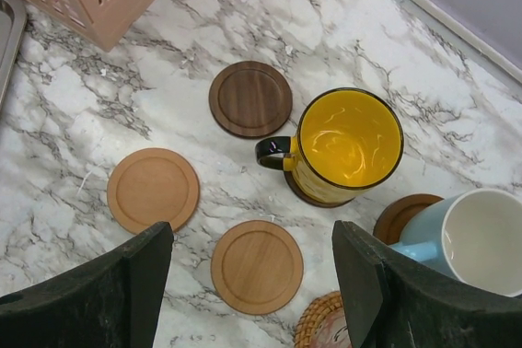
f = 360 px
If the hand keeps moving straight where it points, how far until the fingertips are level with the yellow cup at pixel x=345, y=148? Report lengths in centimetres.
18.4 centimetres
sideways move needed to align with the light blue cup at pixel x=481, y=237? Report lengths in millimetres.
right 199 millimetres
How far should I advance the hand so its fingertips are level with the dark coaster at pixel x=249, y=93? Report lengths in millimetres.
243 millimetres
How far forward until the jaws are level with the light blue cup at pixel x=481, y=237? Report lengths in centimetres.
8.5 centimetres
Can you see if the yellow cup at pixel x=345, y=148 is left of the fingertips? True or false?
false
